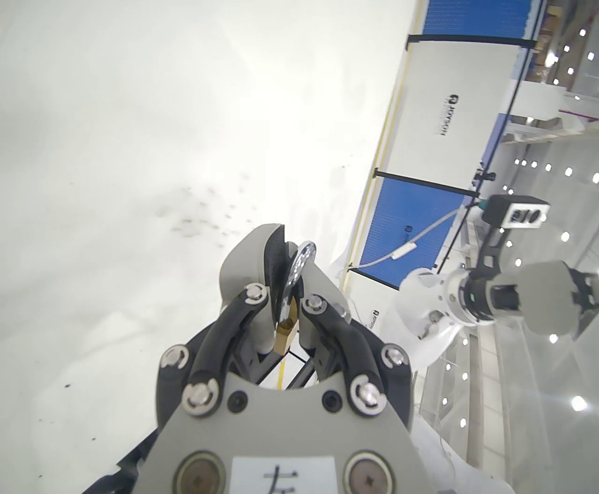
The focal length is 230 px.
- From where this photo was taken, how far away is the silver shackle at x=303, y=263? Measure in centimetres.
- 11.7 cm from the camera.
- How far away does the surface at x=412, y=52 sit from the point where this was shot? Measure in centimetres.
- Around 208.1 cm.
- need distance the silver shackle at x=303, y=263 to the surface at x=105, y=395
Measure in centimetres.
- Estimated: 20.4 cm.
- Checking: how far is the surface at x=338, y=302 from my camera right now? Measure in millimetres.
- I'd say 101 mm.
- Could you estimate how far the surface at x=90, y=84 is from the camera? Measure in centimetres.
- I'd estimate 9.7 cm.
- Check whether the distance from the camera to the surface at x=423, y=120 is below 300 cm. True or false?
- True
